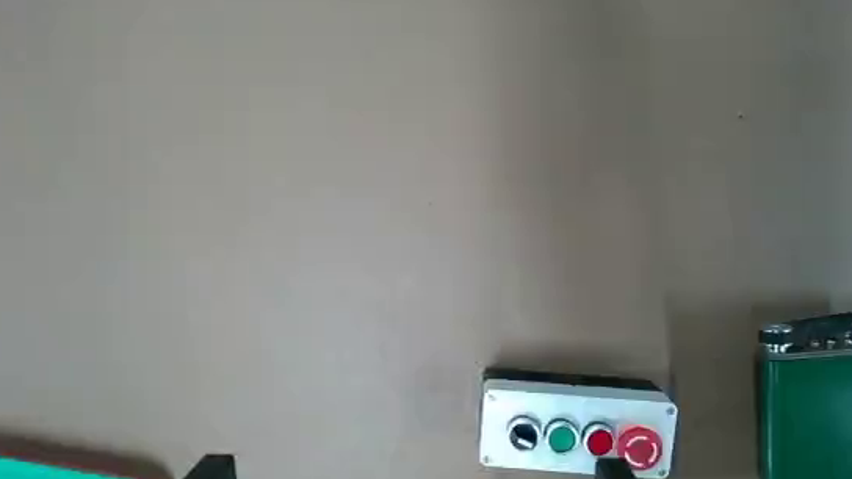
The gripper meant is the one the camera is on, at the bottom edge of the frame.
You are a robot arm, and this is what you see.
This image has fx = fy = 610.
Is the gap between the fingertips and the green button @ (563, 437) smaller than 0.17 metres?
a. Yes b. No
b.

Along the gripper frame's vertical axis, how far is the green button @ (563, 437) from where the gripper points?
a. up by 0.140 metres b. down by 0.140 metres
b.

